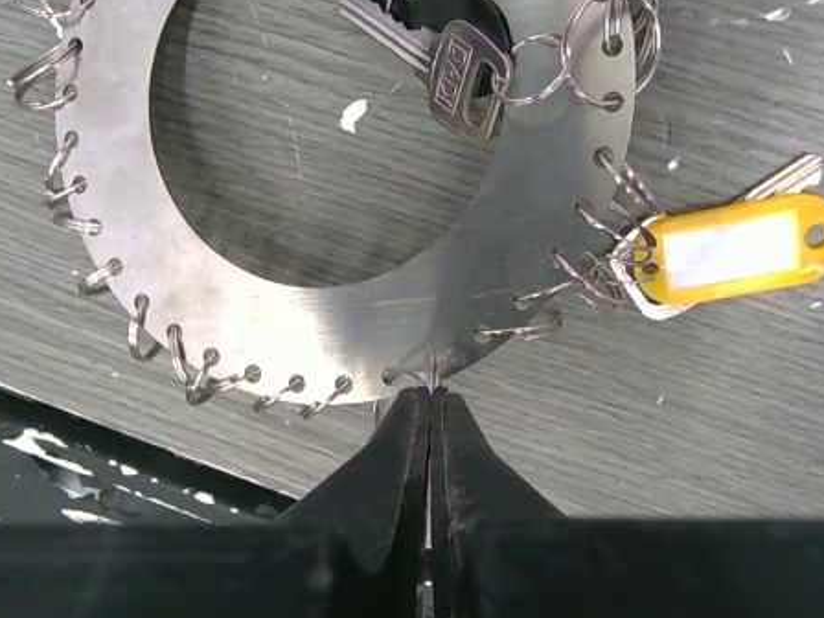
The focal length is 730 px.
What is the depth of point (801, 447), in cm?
18.7
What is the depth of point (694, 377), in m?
0.186
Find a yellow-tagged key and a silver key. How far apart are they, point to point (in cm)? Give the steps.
Yellow-tagged key: pixel (771, 243), depth: about 16.7 cm
Silver key: pixel (447, 59), depth: about 16.0 cm
Offset in the image plane: about 8.5 cm
Depth offset = 16.7 - 16.0 = 0.7 cm
Straight-line distance = sqrt(offset in the image plane^2 + depth offset^2) = sqrt(8.5^2 + 0.7^2) = 8.5 cm
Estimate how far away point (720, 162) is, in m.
0.169
